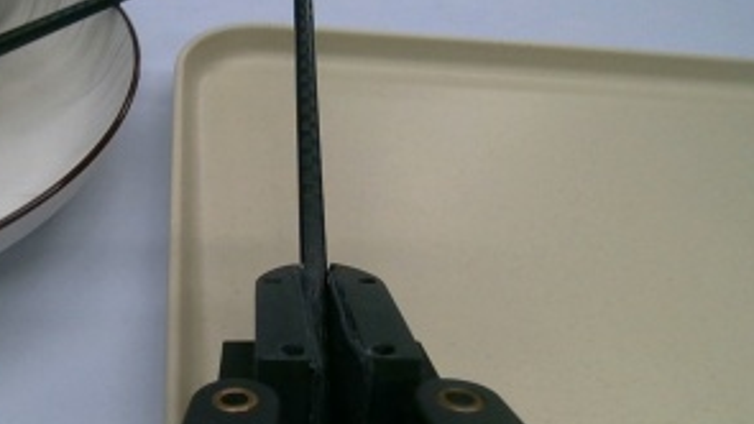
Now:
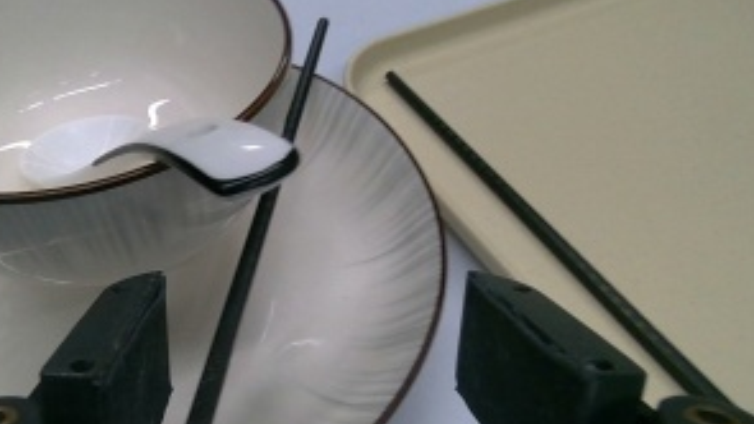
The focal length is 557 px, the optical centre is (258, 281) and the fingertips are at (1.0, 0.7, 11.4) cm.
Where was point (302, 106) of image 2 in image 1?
[82, 16]
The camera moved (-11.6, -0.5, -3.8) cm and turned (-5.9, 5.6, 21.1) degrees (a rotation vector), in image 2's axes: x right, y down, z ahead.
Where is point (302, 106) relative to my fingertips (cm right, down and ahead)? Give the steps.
Match in image 1: (82, 16)
Lens distortion: small
Without the rotation = (82, 16) rotated by (5.9, -5.6, -21.1) degrees = (-94, 31)
Disparity in x = -94 - 302 = -396 px
Pixels from centre = -94 - 258 = -352 px
Depth = (focal length × move right - pixels from centre × move ahead) / disparity = (557 × (-11.6) - (-352) × (-3.8)) / (-396) = (-6461.2 - 1337.6) / (-396) = -7798.8 / (-396) = 19.7 cm
Right of the camera = (x - centre x) × depth / focal length = (302 - 258) × 19.7 / 557 = 1.6 cm
Down from the camera = (y - centre y) × depth / focal length = (106 - 281) × 19.7 / 557 = -6.2 cm
Offset = (right, down, depth) - fingertips = (1.6, -6.2, 19.7) - (1.0, 0.7, 11.4) = (0.6, -6.9, 8.3) cm
Between the fingers? no
